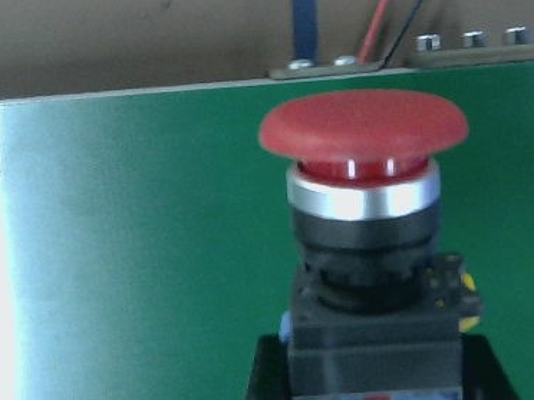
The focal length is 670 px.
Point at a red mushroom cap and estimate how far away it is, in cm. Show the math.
Position in the image: (362, 124)
Endpoints: (262, 126), (467, 135)
Size in pixels = sqrt((467 - 262)^2 + (135 - 126)^2) = 205 px
True size: about 4.3 cm
Depth = focal length * true size / size in pixels = 670 * 4.3 / 205 = 14.1 cm
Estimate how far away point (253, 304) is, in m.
0.216
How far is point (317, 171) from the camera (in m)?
0.136
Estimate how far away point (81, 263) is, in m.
0.211
